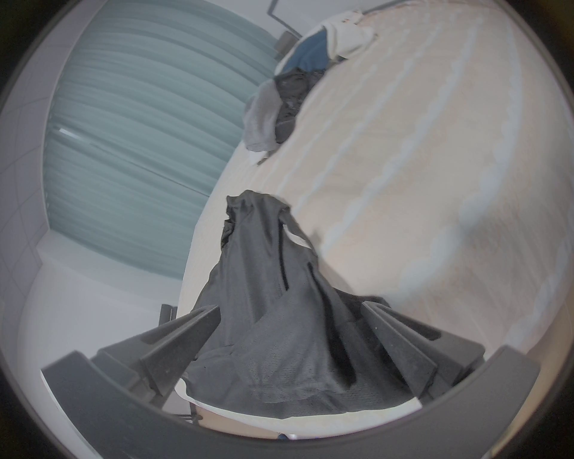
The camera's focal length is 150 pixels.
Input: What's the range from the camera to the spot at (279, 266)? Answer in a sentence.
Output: From the lens, the spot at (279, 266) is about 0.187 m away.
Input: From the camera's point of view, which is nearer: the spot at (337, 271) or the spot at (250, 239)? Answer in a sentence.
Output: The spot at (337, 271) and the spot at (250, 239) differ in depth, and the closer of them is the spot at (337, 271).
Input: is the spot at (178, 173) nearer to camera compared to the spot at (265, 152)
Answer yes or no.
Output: No
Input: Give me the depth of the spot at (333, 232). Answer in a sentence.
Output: In this image, the depth of the spot at (333, 232) is roughly 0.148 m.
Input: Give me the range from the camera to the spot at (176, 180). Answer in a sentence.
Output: Measured from the camera, the spot at (176, 180) is 1.387 m away.
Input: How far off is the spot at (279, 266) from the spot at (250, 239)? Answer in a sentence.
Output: The spot at (250, 239) and the spot at (279, 266) sit about 0.104 m from each other.
